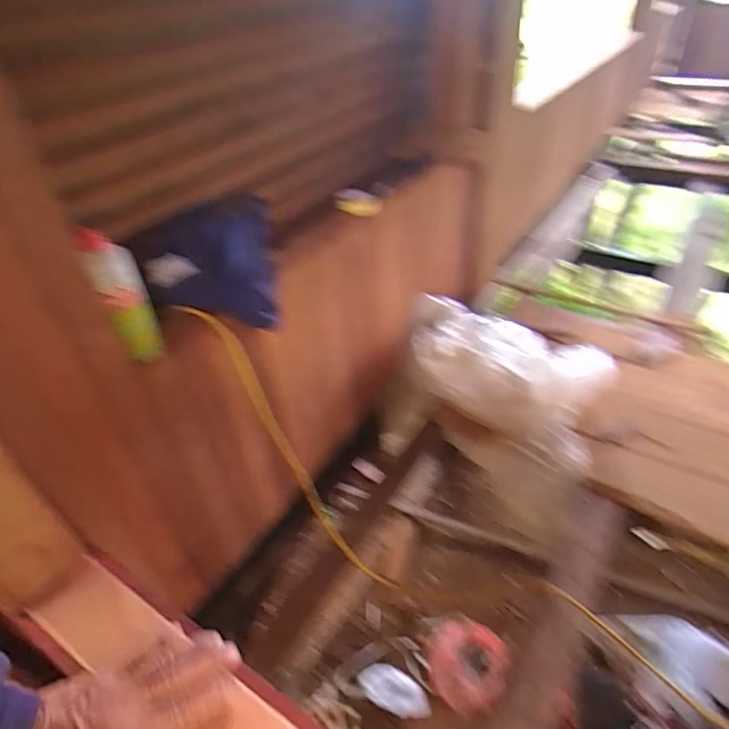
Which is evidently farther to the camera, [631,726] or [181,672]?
[631,726]

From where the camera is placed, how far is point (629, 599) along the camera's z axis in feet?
6.260

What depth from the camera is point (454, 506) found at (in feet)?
7.330

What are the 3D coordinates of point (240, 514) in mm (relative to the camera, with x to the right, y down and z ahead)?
(-275, 332, 1082)

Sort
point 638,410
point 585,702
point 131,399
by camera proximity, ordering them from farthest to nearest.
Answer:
point 585,702, point 638,410, point 131,399

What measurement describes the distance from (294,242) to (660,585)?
1953mm

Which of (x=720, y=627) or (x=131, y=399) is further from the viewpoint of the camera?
(x=720, y=627)

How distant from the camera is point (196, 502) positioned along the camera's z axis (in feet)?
3.323

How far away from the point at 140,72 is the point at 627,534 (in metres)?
1.498

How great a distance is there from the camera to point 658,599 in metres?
1.882

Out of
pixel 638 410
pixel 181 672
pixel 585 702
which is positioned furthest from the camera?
pixel 585 702

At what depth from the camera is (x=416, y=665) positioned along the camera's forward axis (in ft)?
5.700

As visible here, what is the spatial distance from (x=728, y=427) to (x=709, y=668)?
0.939 m

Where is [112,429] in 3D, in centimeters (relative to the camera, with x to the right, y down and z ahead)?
(-42.6, 11.0, 82.8)

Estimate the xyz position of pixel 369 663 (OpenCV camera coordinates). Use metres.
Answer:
(0.017, 1.095, 1.795)

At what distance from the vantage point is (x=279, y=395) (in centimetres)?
117.8

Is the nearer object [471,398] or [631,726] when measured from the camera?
[471,398]

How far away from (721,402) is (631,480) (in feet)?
1.538

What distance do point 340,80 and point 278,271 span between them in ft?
1.302

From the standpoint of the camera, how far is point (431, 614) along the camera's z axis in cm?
185.1

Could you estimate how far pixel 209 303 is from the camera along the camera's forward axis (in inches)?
34.71

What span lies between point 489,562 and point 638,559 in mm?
622

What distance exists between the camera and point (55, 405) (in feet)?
2.320
